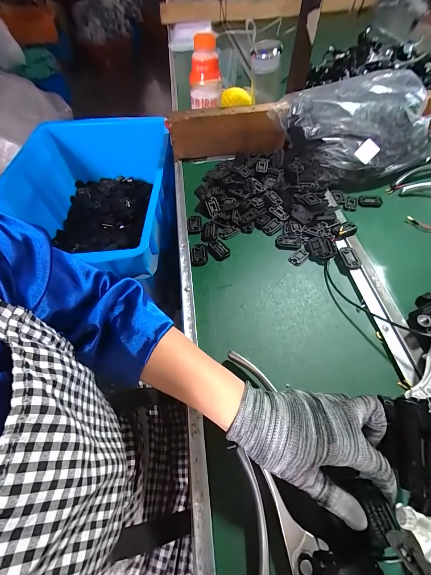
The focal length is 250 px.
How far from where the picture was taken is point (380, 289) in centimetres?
36.8

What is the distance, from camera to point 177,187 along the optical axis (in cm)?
53.2

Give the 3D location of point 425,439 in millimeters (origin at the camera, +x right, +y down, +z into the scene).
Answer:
(209, 151, 249)

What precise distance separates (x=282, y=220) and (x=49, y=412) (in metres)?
0.424

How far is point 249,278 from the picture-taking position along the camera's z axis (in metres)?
0.401

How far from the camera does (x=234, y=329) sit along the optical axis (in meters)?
0.356

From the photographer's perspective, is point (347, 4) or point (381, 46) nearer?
point (381, 46)

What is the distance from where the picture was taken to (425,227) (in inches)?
17.49

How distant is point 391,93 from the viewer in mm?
472

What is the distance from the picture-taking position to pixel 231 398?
237mm

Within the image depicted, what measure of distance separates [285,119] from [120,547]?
0.693 metres

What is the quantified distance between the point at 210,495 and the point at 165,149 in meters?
0.778

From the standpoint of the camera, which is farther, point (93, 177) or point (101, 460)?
point (93, 177)

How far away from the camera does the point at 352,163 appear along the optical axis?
481mm

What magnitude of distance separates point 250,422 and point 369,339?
0.220 m

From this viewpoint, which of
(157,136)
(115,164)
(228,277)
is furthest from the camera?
(115,164)

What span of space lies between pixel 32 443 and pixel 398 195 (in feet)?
2.129

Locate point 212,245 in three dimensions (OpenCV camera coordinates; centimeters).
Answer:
(-0.6, -7.2, 43.1)

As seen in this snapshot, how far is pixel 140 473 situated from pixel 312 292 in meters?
0.326

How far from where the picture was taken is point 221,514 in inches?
9.63

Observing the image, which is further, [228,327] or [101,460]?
[228,327]

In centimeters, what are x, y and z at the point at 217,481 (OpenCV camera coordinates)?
(0.3, 20.2, 26.0)

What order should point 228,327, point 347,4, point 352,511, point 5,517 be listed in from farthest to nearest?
point 347,4, point 228,327, point 352,511, point 5,517
